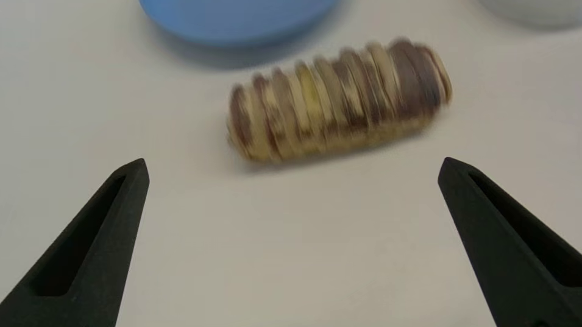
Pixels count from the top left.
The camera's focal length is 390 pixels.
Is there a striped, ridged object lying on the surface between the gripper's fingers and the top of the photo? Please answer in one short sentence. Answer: Yes, a striped, ridged object is lying there.
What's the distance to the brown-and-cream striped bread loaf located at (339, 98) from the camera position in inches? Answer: From the lens, the brown-and-cream striped bread loaf located at (339, 98) is about 10.0 inches away.
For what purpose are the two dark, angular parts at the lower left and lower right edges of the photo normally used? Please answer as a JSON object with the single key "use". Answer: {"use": "gripping and holding objects"}
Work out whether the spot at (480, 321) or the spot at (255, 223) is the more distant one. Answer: Of the spot at (480, 321) and the spot at (255, 223), the one sitting further away is the spot at (255, 223).
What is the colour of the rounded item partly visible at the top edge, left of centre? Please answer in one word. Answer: Blue
